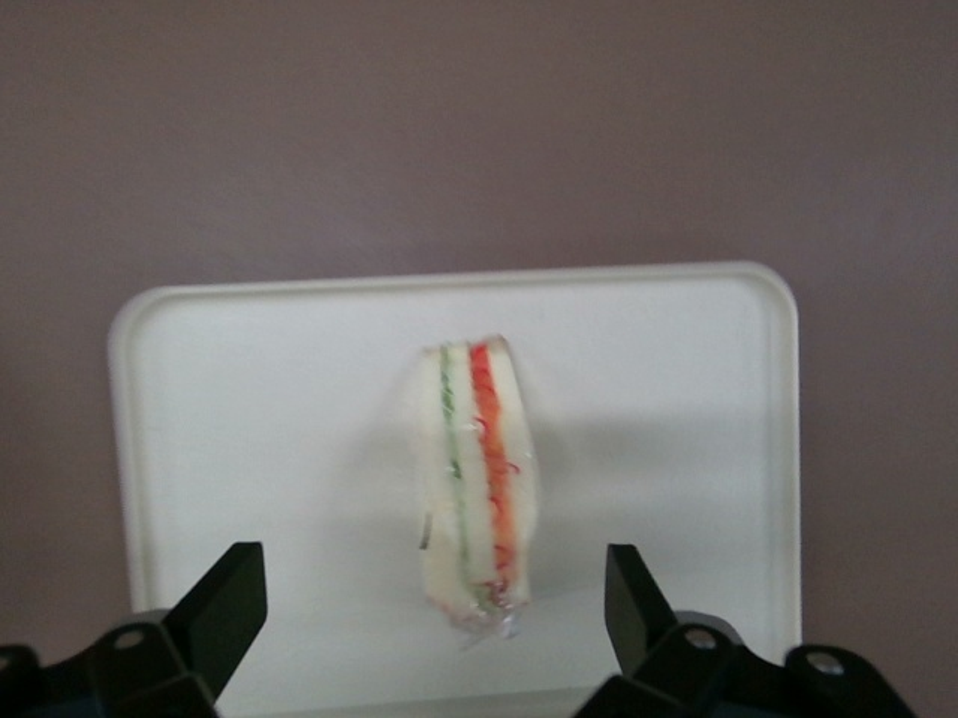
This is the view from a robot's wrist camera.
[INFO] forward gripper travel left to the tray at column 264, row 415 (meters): 0.16
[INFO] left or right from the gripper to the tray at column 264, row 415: left
